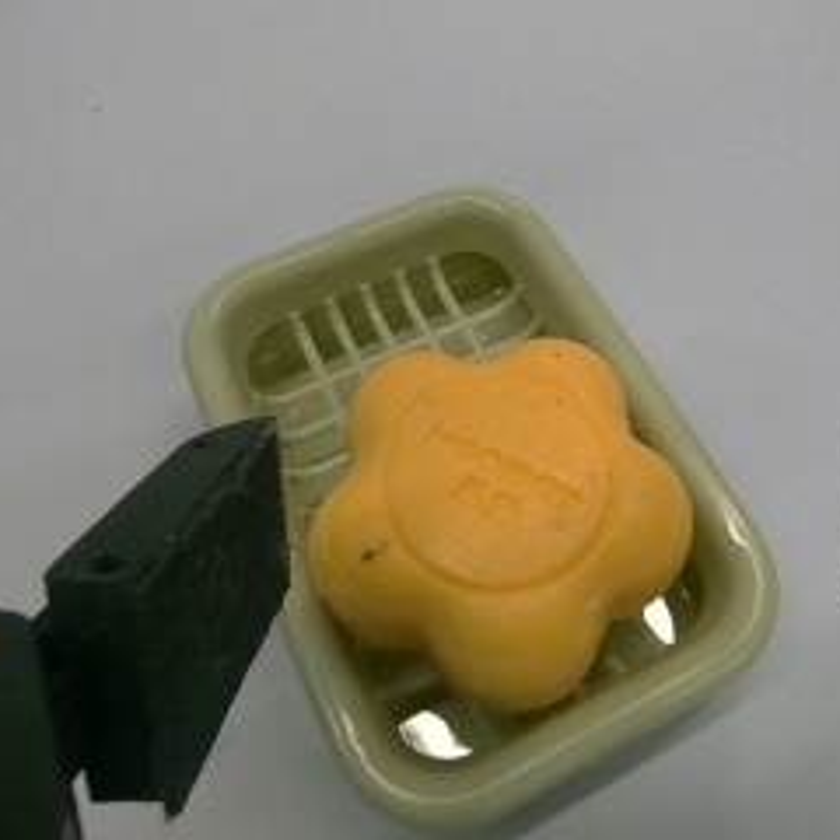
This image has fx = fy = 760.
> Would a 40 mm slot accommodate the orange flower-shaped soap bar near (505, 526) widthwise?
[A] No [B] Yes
A
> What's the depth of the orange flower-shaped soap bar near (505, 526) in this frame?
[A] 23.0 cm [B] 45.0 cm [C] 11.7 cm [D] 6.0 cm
C
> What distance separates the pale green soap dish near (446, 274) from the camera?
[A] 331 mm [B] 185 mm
B
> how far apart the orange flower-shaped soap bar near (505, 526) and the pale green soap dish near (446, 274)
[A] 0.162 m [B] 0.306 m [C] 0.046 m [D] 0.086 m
D
